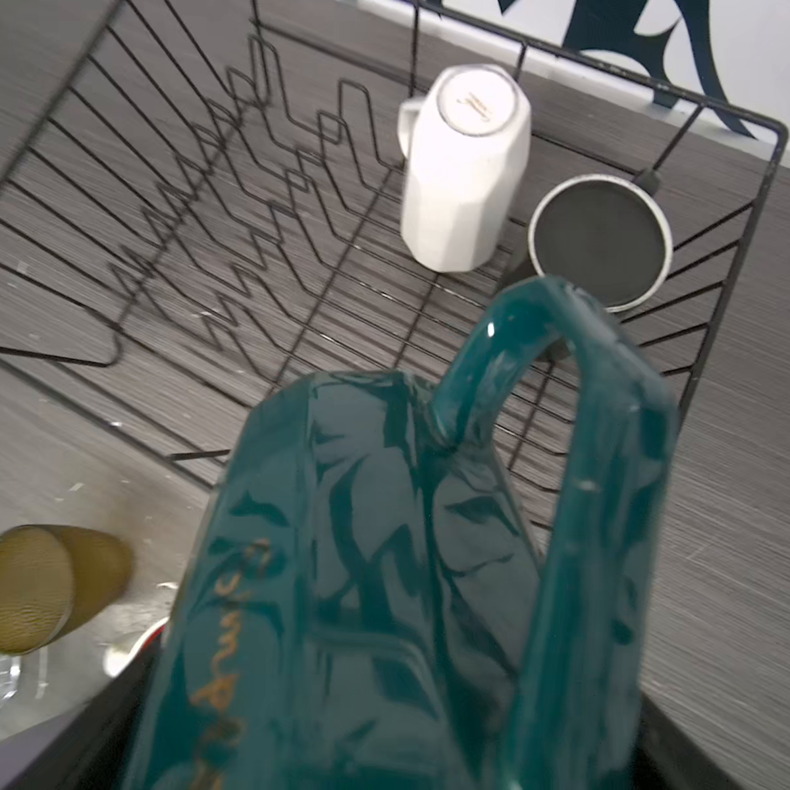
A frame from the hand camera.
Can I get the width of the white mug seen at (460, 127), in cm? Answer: In reality, the white mug seen at (460, 127) is 7.4 centimeters wide.
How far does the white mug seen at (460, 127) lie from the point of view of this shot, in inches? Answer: From where the picture was taken, the white mug seen at (460, 127) is about 10.0 inches away.
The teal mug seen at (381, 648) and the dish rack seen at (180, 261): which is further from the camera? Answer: Comparing the teal mug seen at (381, 648) with the dish rack seen at (180, 261), the object at greater depth is the dish rack.
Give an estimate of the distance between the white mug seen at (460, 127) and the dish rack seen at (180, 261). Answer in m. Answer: The real-world distance between the white mug seen at (460, 127) and the dish rack seen at (180, 261) is approximately 0.269 meters.
